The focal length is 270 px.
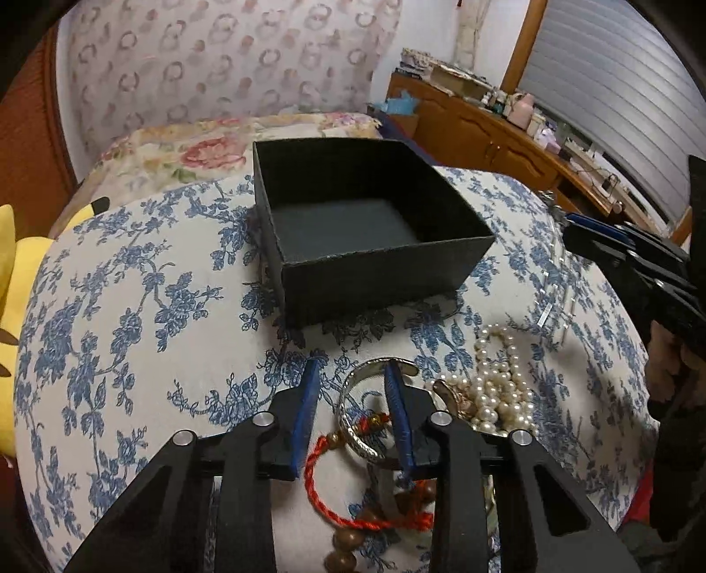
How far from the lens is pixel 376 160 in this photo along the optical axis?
8.28 inches

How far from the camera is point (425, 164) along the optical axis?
0.621 feet

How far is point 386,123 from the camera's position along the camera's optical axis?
1171 mm

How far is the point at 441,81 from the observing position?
1.291 m

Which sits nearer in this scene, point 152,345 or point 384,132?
point 152,345

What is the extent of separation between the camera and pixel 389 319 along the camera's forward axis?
16.8 centimetres

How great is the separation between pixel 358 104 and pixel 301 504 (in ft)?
7.513

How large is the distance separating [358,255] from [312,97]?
2091 millimetres

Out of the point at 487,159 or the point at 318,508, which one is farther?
the point at 487,159

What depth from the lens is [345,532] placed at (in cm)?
8.7

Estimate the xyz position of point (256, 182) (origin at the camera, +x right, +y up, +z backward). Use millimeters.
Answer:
(-65, 79, -163)

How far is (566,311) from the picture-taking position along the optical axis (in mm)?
212

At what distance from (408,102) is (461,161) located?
601 mm

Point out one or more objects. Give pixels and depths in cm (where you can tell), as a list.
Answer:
- blue-flowered cloth [133, 309]: 13.5 cm
- silver bangle [350, 432]
- cluttered wooden cabinet [485, 132]: 117.8 cm
- red cord bracelet [318, 476]
- pearl necklace [498, 388]
- open black box [374, 269]: 12.8 cm

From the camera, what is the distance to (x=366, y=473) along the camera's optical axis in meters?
0.114

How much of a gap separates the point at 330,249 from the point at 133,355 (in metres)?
0.151

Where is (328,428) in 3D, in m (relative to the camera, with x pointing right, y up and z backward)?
(-0.012, -0.064, -0.125)

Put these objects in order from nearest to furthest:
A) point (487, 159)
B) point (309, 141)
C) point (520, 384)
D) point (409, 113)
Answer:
point (520, 384), point (309, 141), point (487, 159), point (409, 113)
